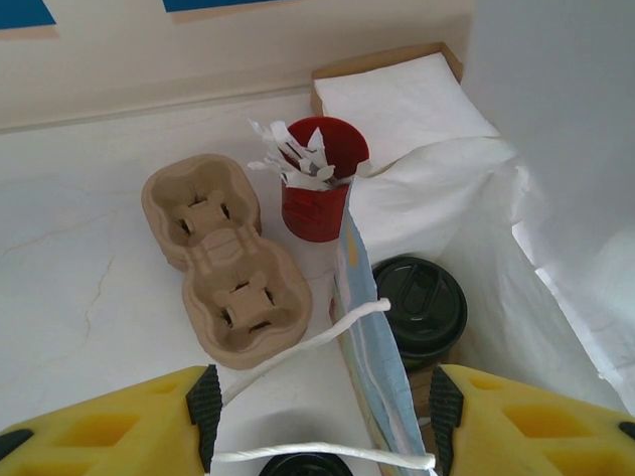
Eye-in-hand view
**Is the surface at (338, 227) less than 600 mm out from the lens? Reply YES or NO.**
YES.

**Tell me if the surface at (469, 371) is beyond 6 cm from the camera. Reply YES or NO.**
YES.

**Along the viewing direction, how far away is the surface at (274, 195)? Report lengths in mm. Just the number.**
509

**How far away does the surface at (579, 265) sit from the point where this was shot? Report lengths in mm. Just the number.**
220

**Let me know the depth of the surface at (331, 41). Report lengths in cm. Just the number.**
55.8

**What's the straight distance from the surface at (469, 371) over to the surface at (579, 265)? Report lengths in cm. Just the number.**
17.8

